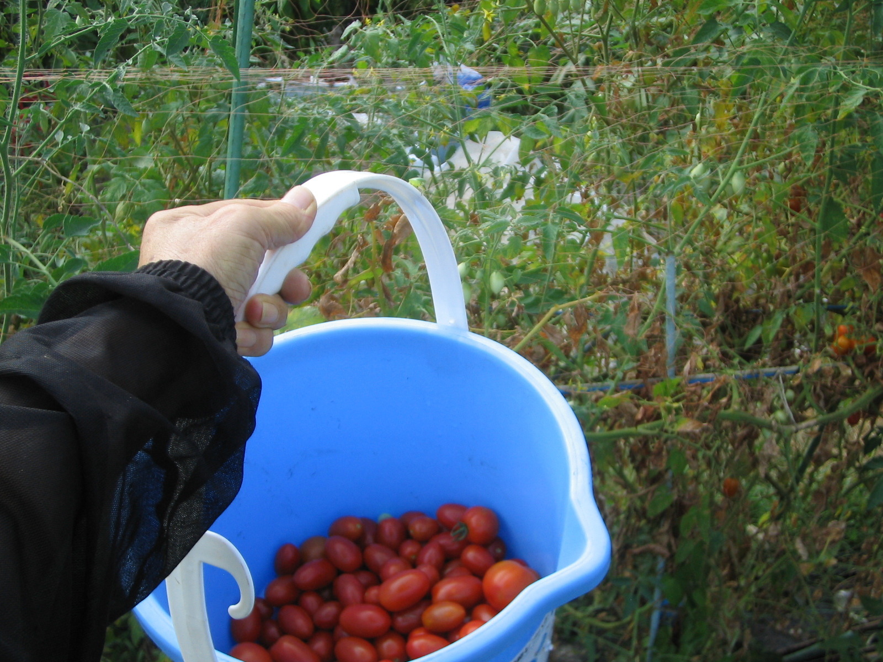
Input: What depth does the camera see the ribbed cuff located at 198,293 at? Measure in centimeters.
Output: About 72.7cm
